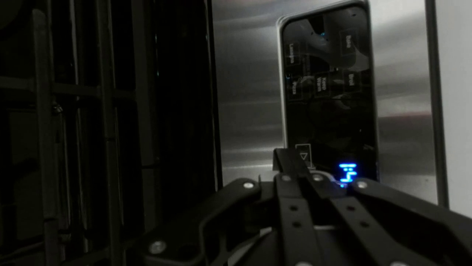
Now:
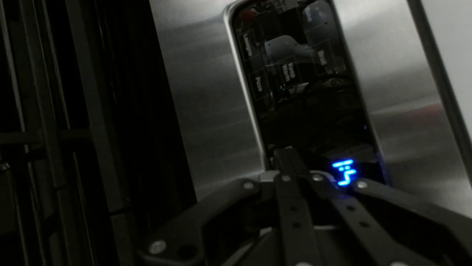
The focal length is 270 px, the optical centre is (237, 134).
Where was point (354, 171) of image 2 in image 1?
[355, 172]
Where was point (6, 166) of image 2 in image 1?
[60, 109]
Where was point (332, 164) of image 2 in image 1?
[339, 165]
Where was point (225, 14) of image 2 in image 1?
[278, 22]
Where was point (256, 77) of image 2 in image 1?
[294, 81]
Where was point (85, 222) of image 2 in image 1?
[123, 171]
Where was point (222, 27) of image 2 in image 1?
[274, 30]
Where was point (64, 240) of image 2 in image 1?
[107, 182]
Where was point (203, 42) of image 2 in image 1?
[253, 41]
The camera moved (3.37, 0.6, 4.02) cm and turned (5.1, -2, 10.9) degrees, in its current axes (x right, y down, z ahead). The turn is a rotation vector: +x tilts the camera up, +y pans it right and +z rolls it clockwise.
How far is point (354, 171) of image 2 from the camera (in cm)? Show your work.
In image 1: (355, 172)
Lens distortion: small
Corrected for the turn = (355, 172) rotated by (-5.1, 2, -10.9) degrees = (376, 173)
Shift in x = 376 − 354 = 22 px
Pixels from centre = 376 − 237 = 139 px
Depth = (focal length × move right − pixels from centre × move ahead) / shift = (270 × 3.37 − 139 × 4.02) / 22 = (909.9 − 558.78) / 22 = 351.12 / 22 = 16.0 cm
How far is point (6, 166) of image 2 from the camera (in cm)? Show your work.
In image 1: (60, 109)
Lens distortion: small
Corrected for the turn = (60, 109) rotated by (-5.1, 2, -10.9) degrees = (74, 166)
Shift in x = 74 − 6 = 68 px
Pixels from centre = 74 − 237 = -163 px
Depth = (focal length × move right − pixels from centre × move ahead) / shift = (270 × 3.37 − (-163) × 4.02) / 68 = (909.9 − (-655.26)) / 68 = 1565.16 / 68 = 23.0 cm
